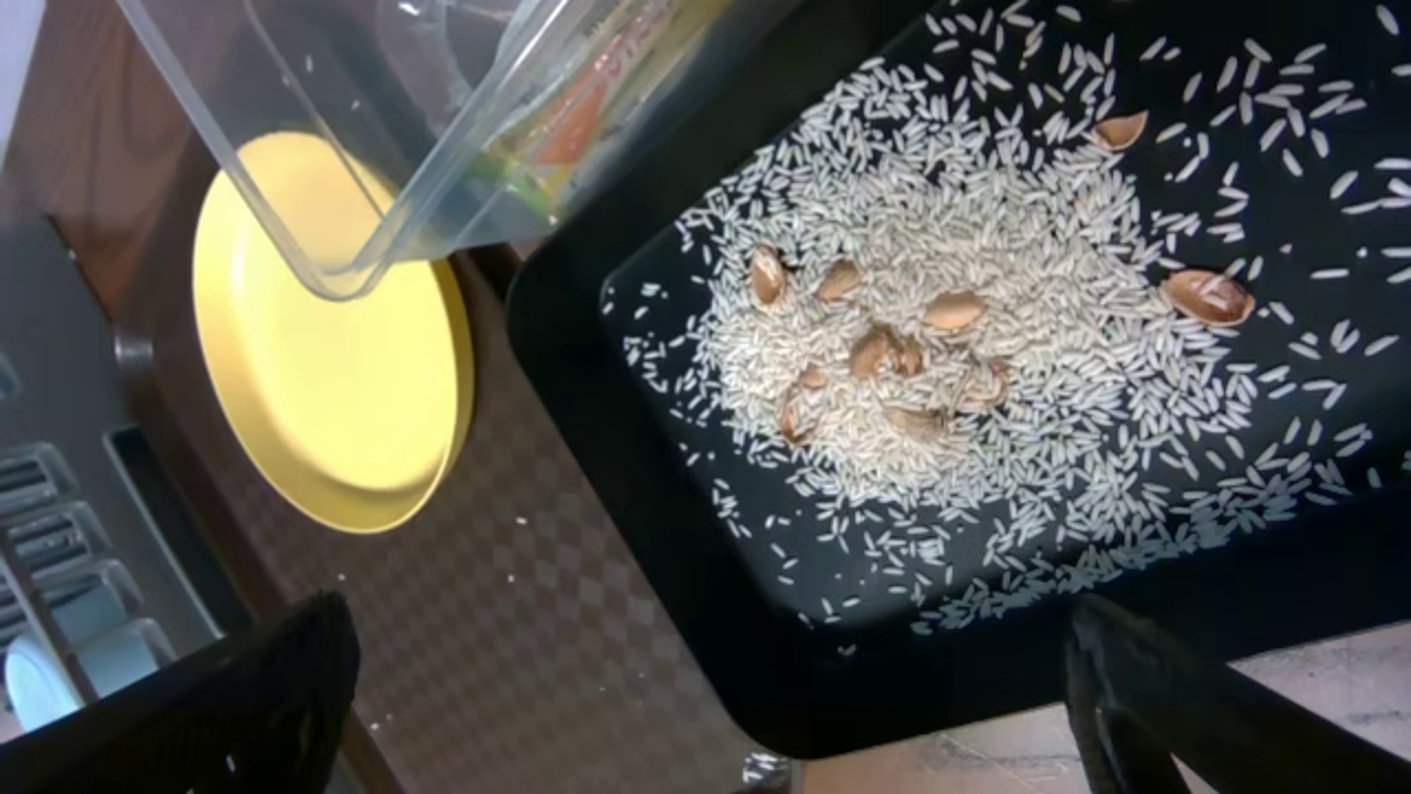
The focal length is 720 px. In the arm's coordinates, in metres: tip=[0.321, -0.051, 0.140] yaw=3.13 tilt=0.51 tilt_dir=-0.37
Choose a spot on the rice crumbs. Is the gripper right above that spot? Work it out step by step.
Rice crumbs: at (949, 376)
Going straight down, the gripper lands at: (919, 401)
Error right in the picture ~ 0.008 m
Error up in the picture ~ 0.009 m
Picture right, in the arm's axes = (cos(yaw), sin(yaw)) = (cos(3.13), sin(3.13)) = (-1.000, 0.012)
Picture up, in the arm's axes = (-sin(yaw), cos(yaw)) = (-0.012, -1.000)
Move = error right * picture right + error up * picture up = 0.008 * (-1.000, 0.012) + 0.009 * (-0.012, -1.000) = (-0.008, -0.009) m
Goal = tip + move = (0.321, -0.051) + (-0.008, -0.009) = (0.313, -0.060) m
Distance to move = sqrt((-0.008)**2 + (-0.009)**2) = 0.012 m
Lined up (within 0.02 m)? 0.012 < 0.02, so yes
